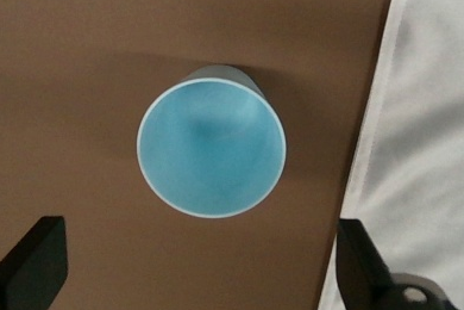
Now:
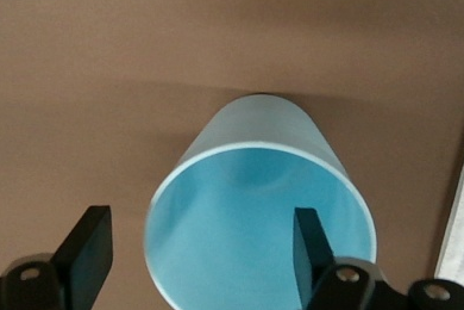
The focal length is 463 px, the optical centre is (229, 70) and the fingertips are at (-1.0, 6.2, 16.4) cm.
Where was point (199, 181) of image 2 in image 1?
[173, 120]
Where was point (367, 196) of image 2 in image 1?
[293, 143]
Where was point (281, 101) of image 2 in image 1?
[234, 70]
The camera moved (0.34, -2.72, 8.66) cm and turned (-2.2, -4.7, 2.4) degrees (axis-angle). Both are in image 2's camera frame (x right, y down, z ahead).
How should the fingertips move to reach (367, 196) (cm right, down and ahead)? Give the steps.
In image 1: (293, 143)
Lens distortion: small
Without the rotation = (293, 143) rotated by (2.2, 4.7, -2.4) degrees = (334, 122)
Parallax in y = 122 - 196 = -74 px
Pixels from centre = 122 - 70 = 52 px
Depth = (focal length × move down - pixels from centre × move ahead) / parallax = (463 × (-2.72) - 52 × 8.66) / (-74) = (-1259.36 - 450.32) / (-74) = -1709.68 / (-74) = 23.1 cm
Right of the camera = (x - centre x) × depth / focal length = (367 - 229) × 23.1 / 463 = 6.9 cm
Down from the camera = (y - centre y) × depth / focal length = (196 - 70) × 23.1 / 463 = 6.3 cm
From the fingertips = (right, down, depth) - fingertips = (6.9, 6.3, 23.1) - (-1.0, 6.2, 16.4) = (7.9, 0.1, 6.7) cm
Would closing now pinch that exact spot? no
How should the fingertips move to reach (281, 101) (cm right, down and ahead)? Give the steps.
In image 1: (234, 70)
Lens distortion: small
Without the rotation = (234, 70) rotated by (2.2, 4.7, -2.4) degrees = (272, 51)
Parallax in y = 51 - 101 = -50 px
Pixels from centre = 51 - 70 = -19 px
Depth = (focal length × move down - pixels from centre × move ahead) / parallax = (463 × (-2.72) - (-19) × 8.66) / (-50) = (-1259.36 - (-164.54)) / (-50) = -1094.82 / (-50) = 21.9 cm
Right of the camera = (x - centre x) × depth / focal length = (281 - 229) × 21.9 / 463 = 2.5 cm
Down from the camera = (y - centre y) × depth / focal length = (101 - 70) × 21.9 / 463 = 1.5 cm
From the fingertips = (right, down, depth) - fingertips = (2.5, 1.5, 21.9) - (-1.0, 6.2, 16.4) = (3.5, -4.7, 5.5) cm
Would closing now pinch that exact spot? no
